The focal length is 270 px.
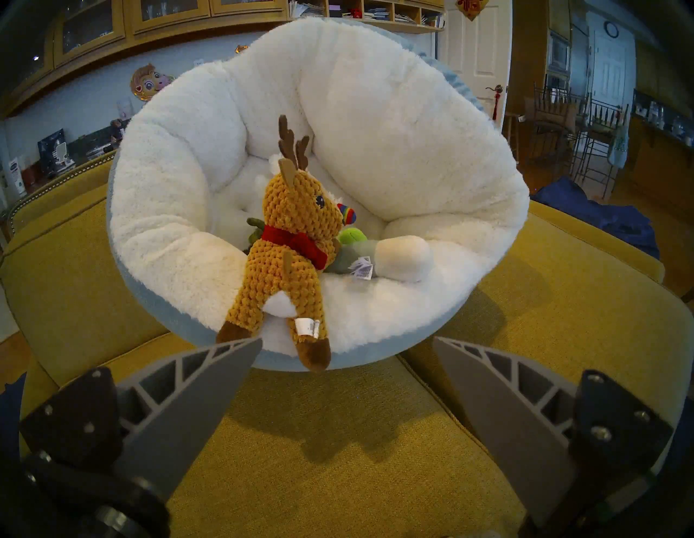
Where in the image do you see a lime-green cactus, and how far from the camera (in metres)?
(352,236), 0.319 metres

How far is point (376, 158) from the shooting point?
333mm

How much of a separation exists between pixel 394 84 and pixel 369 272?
21.9 cm

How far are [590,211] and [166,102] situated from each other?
9.275ft

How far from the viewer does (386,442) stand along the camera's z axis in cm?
26.5

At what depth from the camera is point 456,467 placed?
0.798 ft

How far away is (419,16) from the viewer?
1.615 meters

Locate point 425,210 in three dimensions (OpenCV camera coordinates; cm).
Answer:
(11.2, -8.5, 37.0)

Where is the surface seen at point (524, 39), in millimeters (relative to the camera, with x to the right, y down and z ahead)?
(1943, -2524, 2205)

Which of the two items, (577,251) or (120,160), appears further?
(577,251)

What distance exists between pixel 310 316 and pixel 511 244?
28.8 cm

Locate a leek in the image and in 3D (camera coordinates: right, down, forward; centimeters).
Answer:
[403,256], at (5.7, -1.3, 26.0)

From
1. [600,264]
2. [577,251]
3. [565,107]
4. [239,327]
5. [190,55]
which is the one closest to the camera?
[239,327]

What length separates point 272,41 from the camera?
0.285 metres

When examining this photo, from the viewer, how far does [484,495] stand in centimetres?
21.6

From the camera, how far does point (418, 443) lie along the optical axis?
0.265 metres

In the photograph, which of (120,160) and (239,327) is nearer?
(239,327)

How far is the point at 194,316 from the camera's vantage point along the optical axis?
208 mm

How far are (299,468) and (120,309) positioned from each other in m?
0.400
